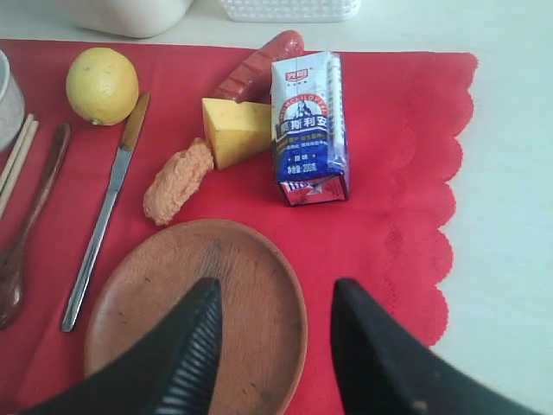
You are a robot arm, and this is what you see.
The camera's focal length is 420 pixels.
Input: Say someone nudges the red cloth at (408,105) straight away from the middle of the picture. Would it slide left or right?
Output: right
Input: Using screen coordinates where y increases downward, is the dy needed to move a cursor from the sausage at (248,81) to the orange crumbed morsel positive or negative?
Output: positive
Input: If someone blew on the orange crumbed morsel from the side facing the middle of the photo, which way would it drift in the image, right or left?
Output: left
Input: For a loop over y counting down from height-1 in top-left-origin pixel coordinates, which is reached first, the orange crumbed morsel or the sausage?
Output: the orange crumbed morsel
